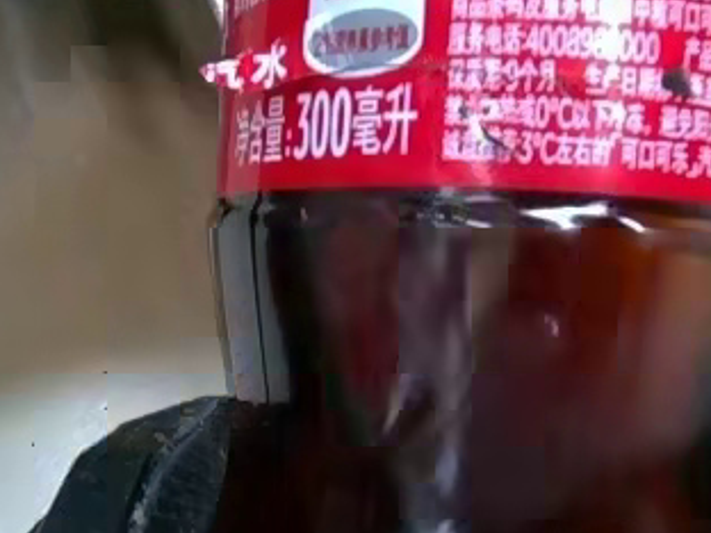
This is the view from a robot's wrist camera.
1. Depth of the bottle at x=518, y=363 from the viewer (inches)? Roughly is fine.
3 in
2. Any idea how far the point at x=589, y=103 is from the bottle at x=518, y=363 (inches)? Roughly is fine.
1 in
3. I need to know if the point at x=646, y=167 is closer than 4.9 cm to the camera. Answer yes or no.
no
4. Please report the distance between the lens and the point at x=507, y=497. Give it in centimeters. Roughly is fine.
8 cm
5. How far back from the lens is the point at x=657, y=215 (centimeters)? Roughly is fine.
7 cm
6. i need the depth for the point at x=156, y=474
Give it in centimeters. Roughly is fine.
8 cm
